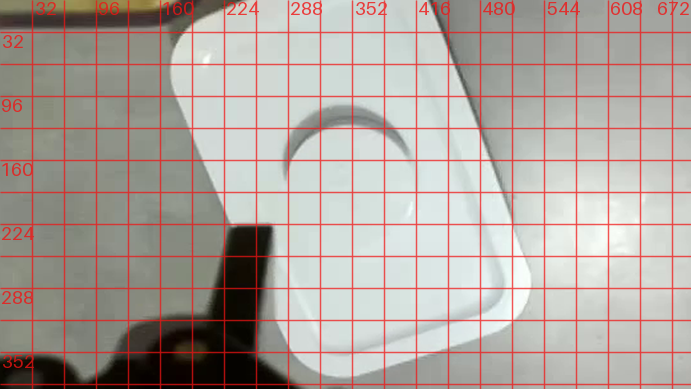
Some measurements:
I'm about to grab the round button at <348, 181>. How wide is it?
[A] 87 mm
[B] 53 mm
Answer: B
